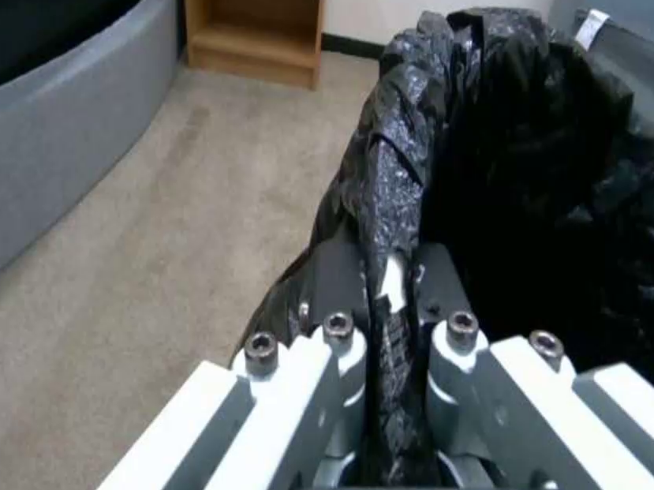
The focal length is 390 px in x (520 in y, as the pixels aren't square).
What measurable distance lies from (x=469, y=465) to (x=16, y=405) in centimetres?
59.2

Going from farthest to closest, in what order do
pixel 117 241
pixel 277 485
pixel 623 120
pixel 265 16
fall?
pixel 265 16 > pixel 117 241 > pixel 623 120 > pixel 277 485

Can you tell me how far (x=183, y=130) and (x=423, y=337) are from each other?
3.189 feet

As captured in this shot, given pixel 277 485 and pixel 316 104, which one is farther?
pixel 316 104

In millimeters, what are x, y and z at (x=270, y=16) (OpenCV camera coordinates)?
(-207, -628, 1406)

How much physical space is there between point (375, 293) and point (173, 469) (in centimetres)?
5.8

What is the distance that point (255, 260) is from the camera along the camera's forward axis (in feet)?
2.325

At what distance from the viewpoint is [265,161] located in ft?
3.029

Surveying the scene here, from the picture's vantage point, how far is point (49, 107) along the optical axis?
2.100ft

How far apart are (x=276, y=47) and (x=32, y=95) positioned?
74.6cm

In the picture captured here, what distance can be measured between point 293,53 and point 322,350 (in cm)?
122.5

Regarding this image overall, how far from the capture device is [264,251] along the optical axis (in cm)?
73.0

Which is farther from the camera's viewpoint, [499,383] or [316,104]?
[316,104]

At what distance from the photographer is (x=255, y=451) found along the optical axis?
2.51 inches

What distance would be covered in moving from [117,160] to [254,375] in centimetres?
87.9

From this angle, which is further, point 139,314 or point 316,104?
point 316,104

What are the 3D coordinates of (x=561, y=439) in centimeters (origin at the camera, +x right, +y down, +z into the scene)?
(3.7, 2.3, 5.9)

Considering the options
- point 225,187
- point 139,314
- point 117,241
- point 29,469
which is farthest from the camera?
point 225,187

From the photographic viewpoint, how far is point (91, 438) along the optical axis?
480 millimetres

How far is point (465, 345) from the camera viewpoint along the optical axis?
8.5 cm

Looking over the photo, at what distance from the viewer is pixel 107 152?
79.6 centimetres

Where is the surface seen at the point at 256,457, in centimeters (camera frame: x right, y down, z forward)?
(-1.1, 2.6, 6.3)

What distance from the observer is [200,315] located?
2.022 feet
